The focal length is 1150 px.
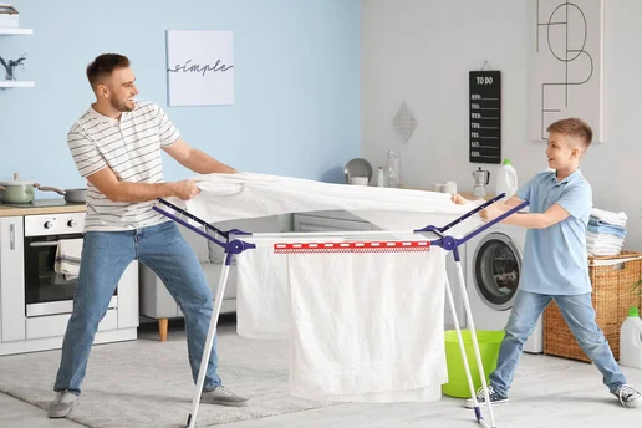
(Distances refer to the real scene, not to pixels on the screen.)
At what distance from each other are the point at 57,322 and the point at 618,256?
3.01 meters

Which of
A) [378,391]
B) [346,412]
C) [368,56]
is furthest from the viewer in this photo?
[368,56]

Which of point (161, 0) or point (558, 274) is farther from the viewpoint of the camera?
point (161, 0)

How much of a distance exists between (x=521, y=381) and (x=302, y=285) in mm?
1770

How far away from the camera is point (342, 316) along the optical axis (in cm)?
405

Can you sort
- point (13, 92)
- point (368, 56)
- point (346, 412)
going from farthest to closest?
point (368, 56) > point (13, 92) > point (346, 412)

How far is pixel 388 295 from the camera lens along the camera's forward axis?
13.4ft

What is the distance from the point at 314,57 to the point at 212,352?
340 cm

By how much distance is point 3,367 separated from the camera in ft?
19.0

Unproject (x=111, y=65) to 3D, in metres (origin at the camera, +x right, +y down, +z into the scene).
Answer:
(-0.83, -0.59, 4.53)

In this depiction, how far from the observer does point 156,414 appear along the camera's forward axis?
4745 millimetres

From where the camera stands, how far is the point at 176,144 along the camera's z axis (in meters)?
4.80

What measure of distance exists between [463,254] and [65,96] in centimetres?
249

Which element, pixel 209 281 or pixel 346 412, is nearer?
pixel 346 412

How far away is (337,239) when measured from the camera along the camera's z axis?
4218mm

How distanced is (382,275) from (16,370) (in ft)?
8.04

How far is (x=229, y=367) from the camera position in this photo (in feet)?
18.7

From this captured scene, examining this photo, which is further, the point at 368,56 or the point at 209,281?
the point at 368,56

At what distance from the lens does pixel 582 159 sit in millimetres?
6386

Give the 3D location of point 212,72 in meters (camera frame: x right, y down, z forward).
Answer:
(-0.69, -0.90, 7.32)

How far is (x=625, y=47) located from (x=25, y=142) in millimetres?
3397

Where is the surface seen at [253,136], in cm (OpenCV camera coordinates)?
(-45, -51, 755)

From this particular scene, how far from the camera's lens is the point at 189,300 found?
15.5 ft
